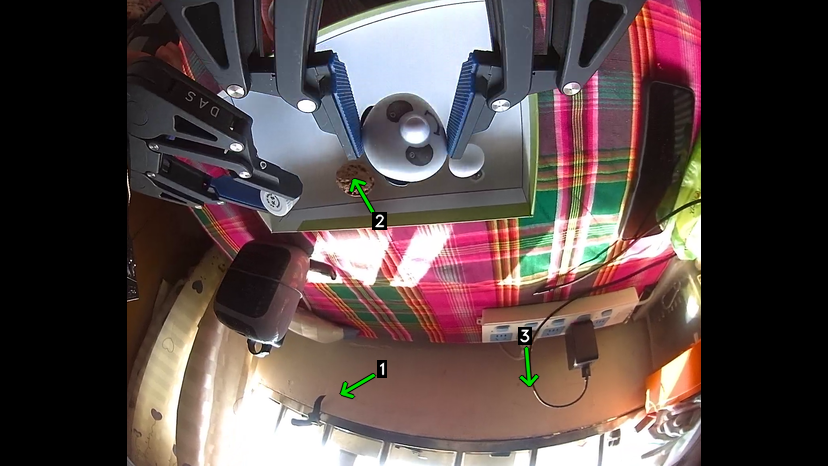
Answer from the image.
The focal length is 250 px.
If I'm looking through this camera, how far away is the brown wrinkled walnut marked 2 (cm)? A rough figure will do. 17
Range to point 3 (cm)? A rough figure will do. 36
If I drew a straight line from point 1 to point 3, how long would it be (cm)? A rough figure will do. 38
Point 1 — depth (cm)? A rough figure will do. 43
